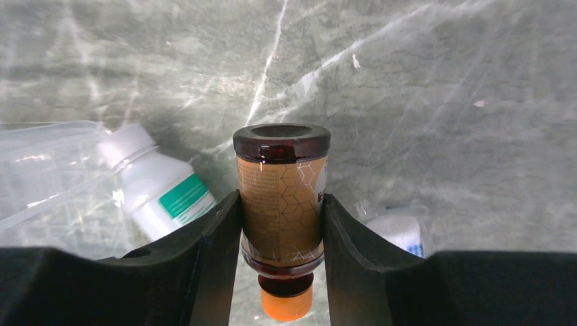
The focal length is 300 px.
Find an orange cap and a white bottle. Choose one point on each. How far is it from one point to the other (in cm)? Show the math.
Orange cap: at (285, 309), depth ≈ 15.0 cm
White bottle: at (167, 197), depth ≈ 16.5 cm
Gap across the image ≈ 8.7 cm
Depth gap = 16.5 − 15.0 = 1.5 cm
Straight-line distance = √(gap across the image² + depth gap²) = √(8.7² + 1.5²) = 8.8 cm
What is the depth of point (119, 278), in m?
0.04
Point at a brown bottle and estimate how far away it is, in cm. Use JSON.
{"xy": [281, 149], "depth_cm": 11.7}
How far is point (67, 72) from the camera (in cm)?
19.2
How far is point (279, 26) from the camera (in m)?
0.17
